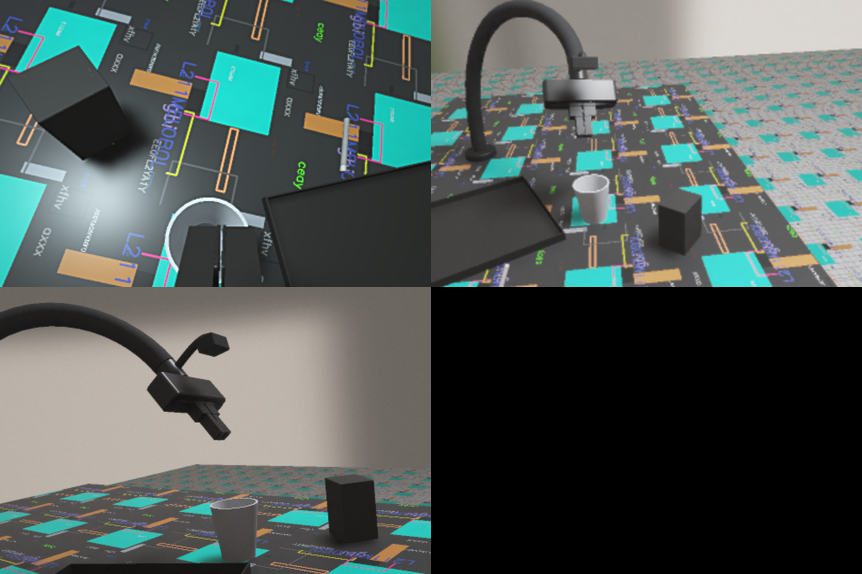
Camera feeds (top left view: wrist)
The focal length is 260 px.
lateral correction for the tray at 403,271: right
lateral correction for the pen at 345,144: right
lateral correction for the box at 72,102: left
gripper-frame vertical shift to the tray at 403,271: 17 centimetres down
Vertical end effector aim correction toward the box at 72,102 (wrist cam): up
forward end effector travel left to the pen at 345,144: 26 centimetres
